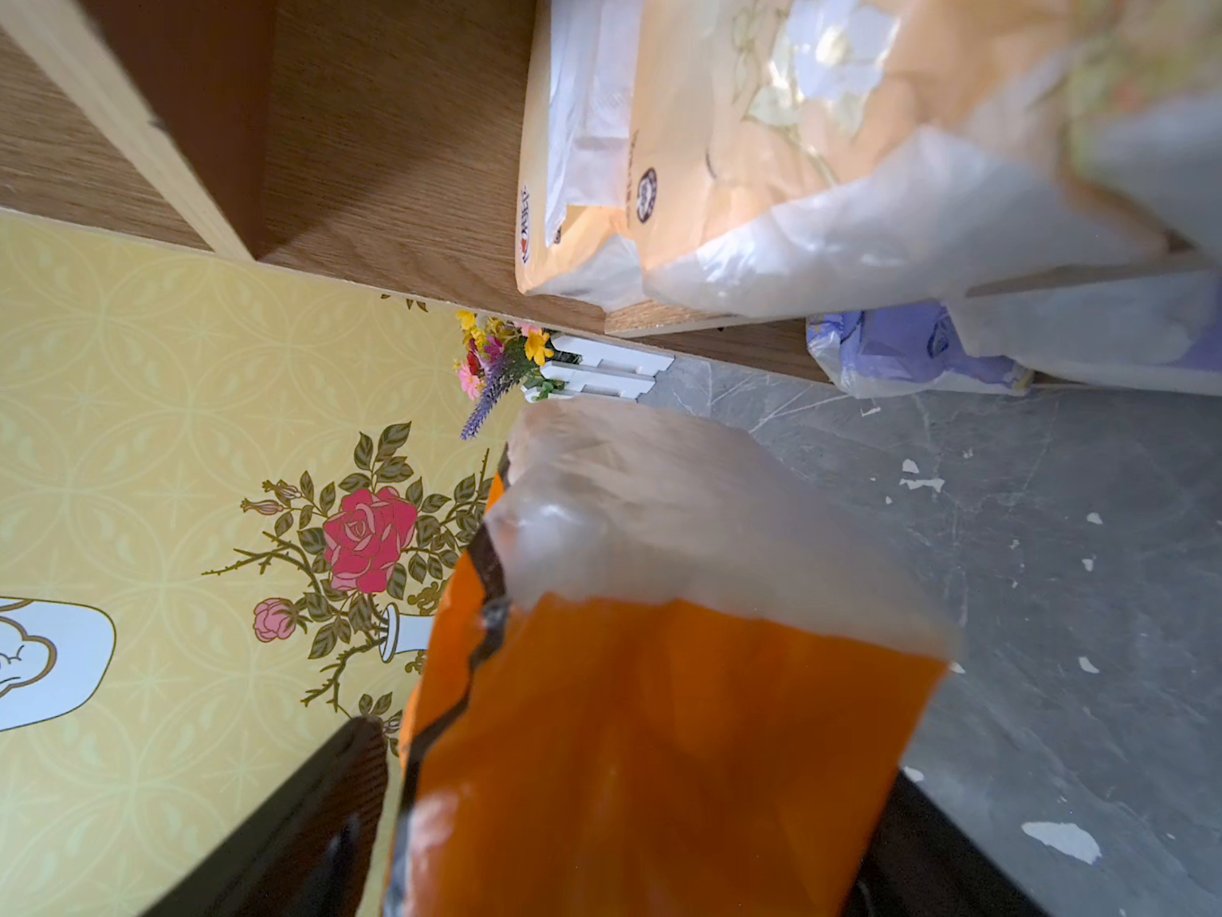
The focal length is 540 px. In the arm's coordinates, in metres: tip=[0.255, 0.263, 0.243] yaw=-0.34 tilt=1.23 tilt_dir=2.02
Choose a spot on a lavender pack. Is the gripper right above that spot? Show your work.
Lavender pack: pixel (906, 349)
Where the gripper would land: (1170, 673)
Offset right in the image ≈ -0.039 m
Offset up in the image ≈ 0.122 m
Image right, in the arm's axes = (cos(yaw), sin(yaw)) = (cos(-0.34), sin(-0.34)) = (0.943, -0.333)
Image up, in the arm's axes = (-sin(yaw), cos(yaw)) = (0.333, 0.943)
Move = offset right * image right + offset up * image up = -0.039 * (0.943, -0.333) + 0.122 * (0.333, 0.943) = (0.004, 0.128) m
Target = tip + move = (0.255, 0.263) + (0.004, 0.128) = (0.259, 0.391) m
Distance to move = sqrt(0.004^2 + 0.128^2) = 0.128 m
Lined up (within 0.02 m)? 0.128 >= 0.02, so no
